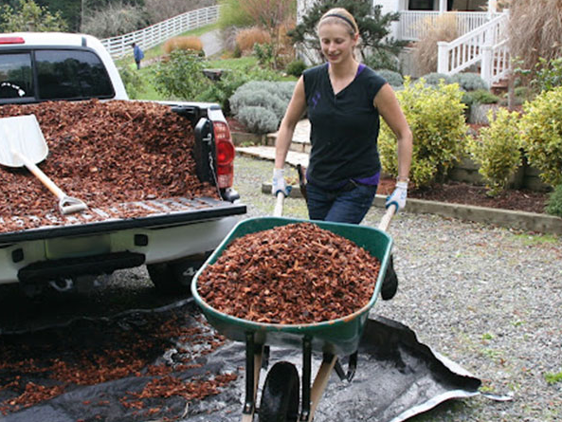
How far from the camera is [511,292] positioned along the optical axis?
519cm

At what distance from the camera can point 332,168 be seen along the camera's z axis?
12.6 ft

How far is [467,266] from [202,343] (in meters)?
2.58

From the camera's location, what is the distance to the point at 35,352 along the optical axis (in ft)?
13.6

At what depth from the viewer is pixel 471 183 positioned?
8326 millimetres

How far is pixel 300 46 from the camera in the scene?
70.6 ft

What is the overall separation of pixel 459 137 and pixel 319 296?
17.9ft

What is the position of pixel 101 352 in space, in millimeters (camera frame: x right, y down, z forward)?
(-1071, 845, 4156)

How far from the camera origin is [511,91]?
10630mm

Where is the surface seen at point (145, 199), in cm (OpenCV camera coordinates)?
(-83, -7, 427)

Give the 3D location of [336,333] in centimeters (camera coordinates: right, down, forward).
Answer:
(21, 46, 262)

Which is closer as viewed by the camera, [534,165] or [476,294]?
[476,294]

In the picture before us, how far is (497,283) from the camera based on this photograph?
5.40m

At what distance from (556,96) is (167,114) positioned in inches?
167

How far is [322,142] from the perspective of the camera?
384 centimetres

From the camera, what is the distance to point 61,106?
202 inches

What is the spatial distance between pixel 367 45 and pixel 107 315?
17096mm

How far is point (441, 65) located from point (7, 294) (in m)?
12.4

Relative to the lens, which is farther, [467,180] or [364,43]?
[364,43]

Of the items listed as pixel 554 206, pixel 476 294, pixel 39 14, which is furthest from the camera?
pixel 39 14

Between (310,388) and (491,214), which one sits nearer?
(310,388)

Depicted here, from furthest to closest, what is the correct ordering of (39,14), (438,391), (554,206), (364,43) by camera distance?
(364,43) > (39,14) > (554,206) > (438,391)

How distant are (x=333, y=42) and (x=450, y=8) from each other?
23808mm
